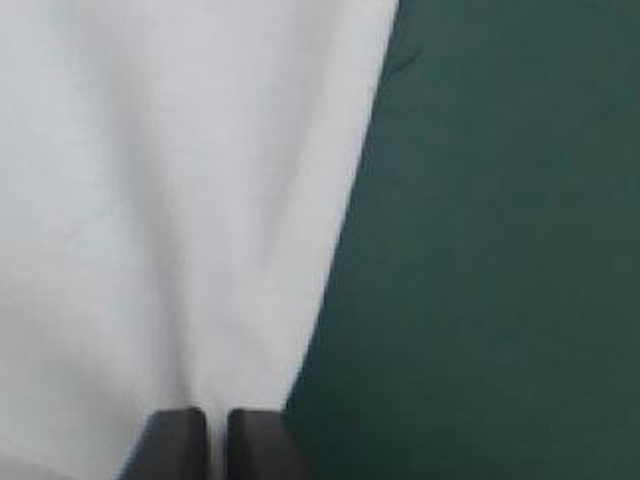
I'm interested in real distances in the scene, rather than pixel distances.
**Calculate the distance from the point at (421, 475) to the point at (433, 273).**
4.0 cm

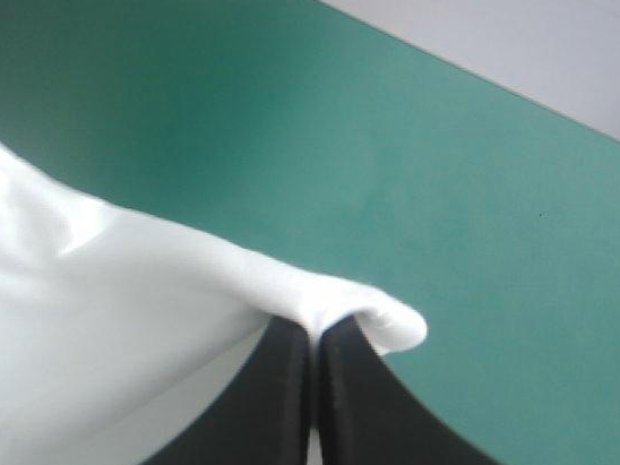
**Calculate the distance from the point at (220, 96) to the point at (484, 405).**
36.4 cm

